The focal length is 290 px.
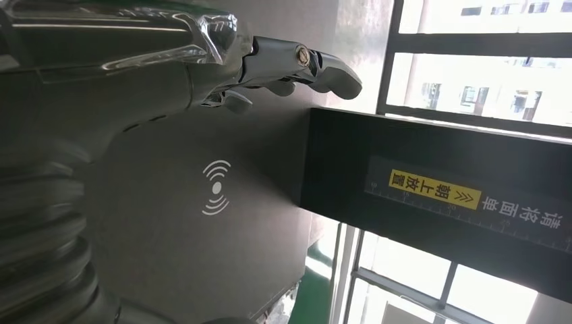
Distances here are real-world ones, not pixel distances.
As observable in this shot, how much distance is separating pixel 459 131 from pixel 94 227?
30.3 cm

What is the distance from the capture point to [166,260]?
227mm

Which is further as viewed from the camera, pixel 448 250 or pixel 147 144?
pixel 448 250

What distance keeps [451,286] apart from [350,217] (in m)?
2.265

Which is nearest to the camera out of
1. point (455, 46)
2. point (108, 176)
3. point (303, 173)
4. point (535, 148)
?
point (108, 176)

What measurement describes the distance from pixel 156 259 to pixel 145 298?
3.0cm

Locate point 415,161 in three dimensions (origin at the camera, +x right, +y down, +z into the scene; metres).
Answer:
(0.133, 0.002, 0.299)

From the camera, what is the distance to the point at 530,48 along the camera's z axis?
73.67 inches

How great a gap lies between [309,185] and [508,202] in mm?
210

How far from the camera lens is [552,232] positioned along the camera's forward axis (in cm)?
24.2

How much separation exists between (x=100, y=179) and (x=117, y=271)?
68mm

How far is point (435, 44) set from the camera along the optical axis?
89.17 inches

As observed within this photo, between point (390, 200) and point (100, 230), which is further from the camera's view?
point (390, 200)

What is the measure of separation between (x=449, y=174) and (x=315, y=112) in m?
0.165

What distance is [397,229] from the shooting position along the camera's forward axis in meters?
0.320

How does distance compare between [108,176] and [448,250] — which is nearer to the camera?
[108,176]

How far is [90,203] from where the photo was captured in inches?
6.56

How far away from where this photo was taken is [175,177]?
0.709ft

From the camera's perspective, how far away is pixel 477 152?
267mm

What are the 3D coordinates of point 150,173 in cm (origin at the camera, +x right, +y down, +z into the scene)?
(-9.2, 1.0, 19.6)

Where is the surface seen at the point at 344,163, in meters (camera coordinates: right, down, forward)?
(0.069, 0.005, 0.347)

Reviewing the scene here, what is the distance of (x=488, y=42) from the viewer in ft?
6.630

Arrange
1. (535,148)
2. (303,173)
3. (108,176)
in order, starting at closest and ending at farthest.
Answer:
(108,176) → (535,148) → (303,173)
